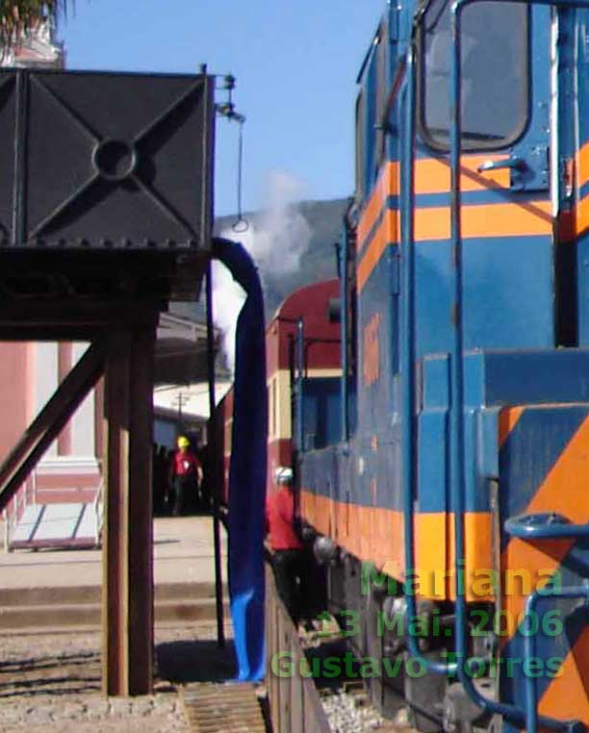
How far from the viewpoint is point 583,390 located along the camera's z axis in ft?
21.6

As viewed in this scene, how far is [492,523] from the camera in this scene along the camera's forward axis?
246 inches

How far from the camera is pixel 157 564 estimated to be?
23.8 meters

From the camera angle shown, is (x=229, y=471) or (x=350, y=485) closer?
(x=350, y=485)

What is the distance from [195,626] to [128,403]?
6.13m

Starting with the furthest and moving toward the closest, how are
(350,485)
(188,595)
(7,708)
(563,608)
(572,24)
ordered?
(188,595)
(7,708)
(350,485)
(572,24)
(563,608)

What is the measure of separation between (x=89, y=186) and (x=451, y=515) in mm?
5251

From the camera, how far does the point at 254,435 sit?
542 inches

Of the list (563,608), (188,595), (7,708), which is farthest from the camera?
(188,595)

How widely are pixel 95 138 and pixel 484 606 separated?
539 cm

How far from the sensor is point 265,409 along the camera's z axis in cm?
1380

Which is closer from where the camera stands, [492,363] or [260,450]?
[492,363]

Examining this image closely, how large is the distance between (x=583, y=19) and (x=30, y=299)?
5.76 m

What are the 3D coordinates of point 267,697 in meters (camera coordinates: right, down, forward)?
(-0.17, 2.01, 12.67)

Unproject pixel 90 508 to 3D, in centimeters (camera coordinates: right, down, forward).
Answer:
(-292, 204, 2999)

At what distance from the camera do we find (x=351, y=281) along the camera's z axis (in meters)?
13.8

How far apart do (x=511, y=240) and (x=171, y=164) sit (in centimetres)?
376

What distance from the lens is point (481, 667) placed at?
654 cm

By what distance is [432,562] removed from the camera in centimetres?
656

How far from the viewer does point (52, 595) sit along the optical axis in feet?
64.1

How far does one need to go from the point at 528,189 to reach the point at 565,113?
0.32m

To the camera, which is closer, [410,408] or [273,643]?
[410,408]

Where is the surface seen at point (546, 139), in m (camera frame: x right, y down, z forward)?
(0.97, -0.87, 8.04)
